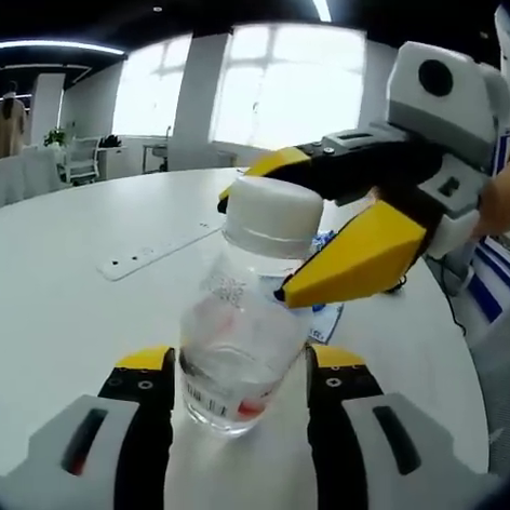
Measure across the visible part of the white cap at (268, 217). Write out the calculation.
Physical span ≈ 3.1 cm
Edges: (227, 208), (318, 228)
Apparent span = sqrt((318 - 227)^2 + (228 - 208)^2) = 93 px
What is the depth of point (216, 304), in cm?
7.6
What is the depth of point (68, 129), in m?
3.808
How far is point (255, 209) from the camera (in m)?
0.067
